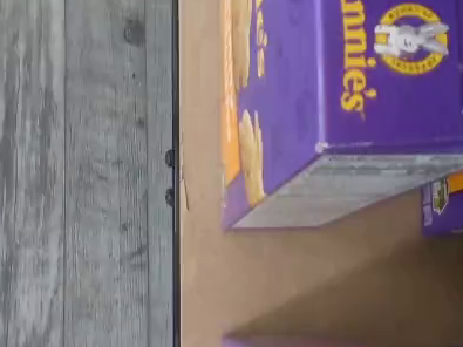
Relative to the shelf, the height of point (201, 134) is 0.0 centimetres.
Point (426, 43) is 20.2 centimetres above the shelf.
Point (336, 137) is 20.1 centimetres above the shelf.
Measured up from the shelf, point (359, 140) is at 20.1 centimetres.
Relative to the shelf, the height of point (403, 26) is 20.2 centimetres.
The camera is 34.6 centimetres above the shelf.
